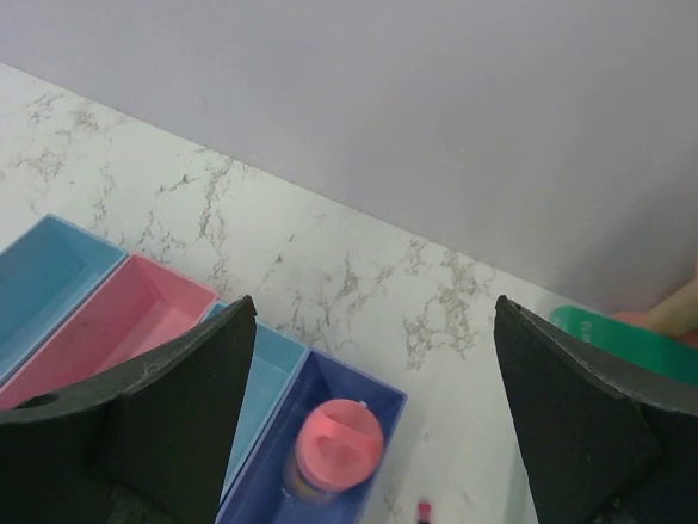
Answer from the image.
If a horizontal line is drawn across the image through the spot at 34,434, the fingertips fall above it.
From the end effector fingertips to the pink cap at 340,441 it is 10.5 cm.
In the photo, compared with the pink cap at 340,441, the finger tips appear higher.
